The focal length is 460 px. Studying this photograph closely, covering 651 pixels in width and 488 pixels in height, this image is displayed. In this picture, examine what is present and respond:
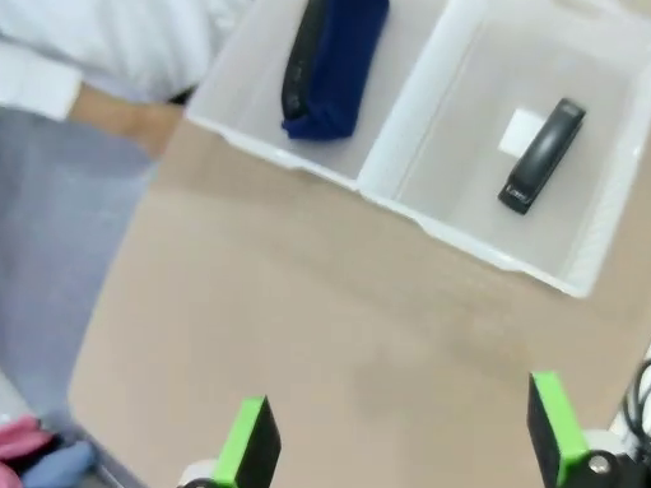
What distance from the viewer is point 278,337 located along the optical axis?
1.578 ft

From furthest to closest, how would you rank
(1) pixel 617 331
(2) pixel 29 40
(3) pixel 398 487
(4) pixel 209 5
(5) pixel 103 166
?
1. (5) pixel 103 166
2. (4) pixel 209 5
3. (2) pixel 29 40
4. (3) pixel 398 487
5. (1) pixel 617 331

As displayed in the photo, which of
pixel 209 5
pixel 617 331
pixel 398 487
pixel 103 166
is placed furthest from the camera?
pixel 103 166

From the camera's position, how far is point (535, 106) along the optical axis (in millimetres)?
433

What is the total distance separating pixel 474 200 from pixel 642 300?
198 millimetres

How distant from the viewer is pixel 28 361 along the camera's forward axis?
1.83 meters

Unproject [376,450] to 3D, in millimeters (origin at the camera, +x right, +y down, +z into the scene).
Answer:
(49, 206, 430)

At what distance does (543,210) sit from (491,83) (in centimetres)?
14.8

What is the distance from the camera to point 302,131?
1.488 ft

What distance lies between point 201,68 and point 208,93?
0.748 ft

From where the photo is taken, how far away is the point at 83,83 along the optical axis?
568 millimetres

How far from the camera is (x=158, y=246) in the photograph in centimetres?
54.6

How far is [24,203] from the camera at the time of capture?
2009mm

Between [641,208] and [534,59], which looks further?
[534,59]

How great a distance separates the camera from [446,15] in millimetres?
401

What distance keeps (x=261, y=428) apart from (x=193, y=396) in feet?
1.35

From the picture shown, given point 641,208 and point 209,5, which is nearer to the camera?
point 641,208

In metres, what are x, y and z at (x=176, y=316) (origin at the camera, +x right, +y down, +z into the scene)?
(-0.177, 0.084, 0.524)

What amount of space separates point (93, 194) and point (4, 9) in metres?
1.55

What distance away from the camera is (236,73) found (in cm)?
49.3

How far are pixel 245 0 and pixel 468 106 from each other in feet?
1.34

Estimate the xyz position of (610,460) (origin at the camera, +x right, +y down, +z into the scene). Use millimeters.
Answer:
(65, 49, 83)

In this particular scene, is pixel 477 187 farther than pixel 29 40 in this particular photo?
No
